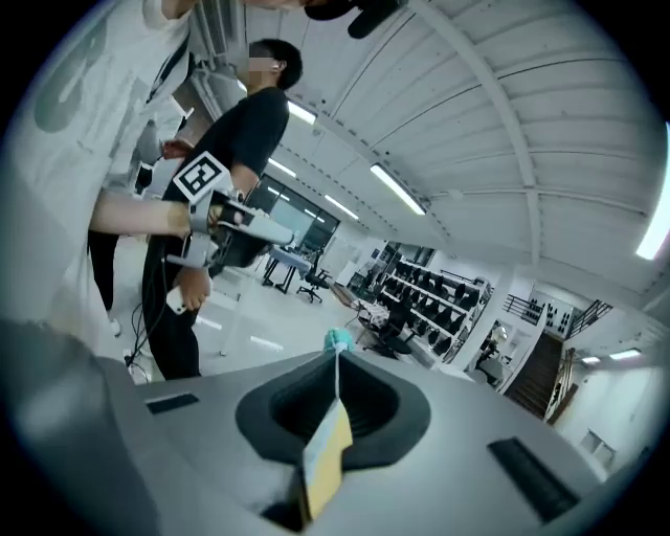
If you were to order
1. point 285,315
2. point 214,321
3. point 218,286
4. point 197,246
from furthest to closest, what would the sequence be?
point 285,315 > point 214,321 > point 218,286 > point 197,246

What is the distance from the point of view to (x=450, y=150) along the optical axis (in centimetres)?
133.1

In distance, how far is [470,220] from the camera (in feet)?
7.20

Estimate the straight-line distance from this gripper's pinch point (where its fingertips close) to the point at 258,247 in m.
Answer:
0.20

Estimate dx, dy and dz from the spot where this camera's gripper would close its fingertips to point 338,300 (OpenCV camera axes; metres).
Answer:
(0.034, 0.823, 4.618)

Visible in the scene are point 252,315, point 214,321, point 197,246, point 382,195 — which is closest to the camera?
point 197,246

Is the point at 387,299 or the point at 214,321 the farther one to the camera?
the point at 387,299

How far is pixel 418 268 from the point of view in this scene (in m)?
3.08

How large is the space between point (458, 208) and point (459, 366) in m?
2.64

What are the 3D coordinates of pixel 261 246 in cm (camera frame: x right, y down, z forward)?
(-12.5, -4.1, 24.2)

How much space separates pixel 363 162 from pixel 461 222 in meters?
2.10

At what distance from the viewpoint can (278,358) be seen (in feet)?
4.69

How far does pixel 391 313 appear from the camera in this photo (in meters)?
2.69

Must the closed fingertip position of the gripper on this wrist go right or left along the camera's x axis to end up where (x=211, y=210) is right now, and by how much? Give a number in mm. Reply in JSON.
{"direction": "left", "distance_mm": 168}

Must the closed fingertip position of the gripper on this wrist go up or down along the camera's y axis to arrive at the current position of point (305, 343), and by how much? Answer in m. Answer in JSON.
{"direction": "down", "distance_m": 0.872}

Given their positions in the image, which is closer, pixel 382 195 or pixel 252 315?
pixel 252 315

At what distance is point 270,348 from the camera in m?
1.50

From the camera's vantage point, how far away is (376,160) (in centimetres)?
217.8

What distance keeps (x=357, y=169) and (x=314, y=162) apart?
1.26m

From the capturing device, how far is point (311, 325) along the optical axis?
2488 mm

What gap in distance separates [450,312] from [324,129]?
340.0cm

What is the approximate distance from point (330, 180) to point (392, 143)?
2.42m

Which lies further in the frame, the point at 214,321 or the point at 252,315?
the point at 252,315

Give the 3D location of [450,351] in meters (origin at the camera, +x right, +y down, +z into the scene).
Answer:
(1.796, 1.262, 2.058)

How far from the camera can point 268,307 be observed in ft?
7.41

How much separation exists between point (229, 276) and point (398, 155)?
8.512ft

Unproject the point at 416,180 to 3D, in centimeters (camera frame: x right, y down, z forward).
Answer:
(128.1, -149.7, 223.1)
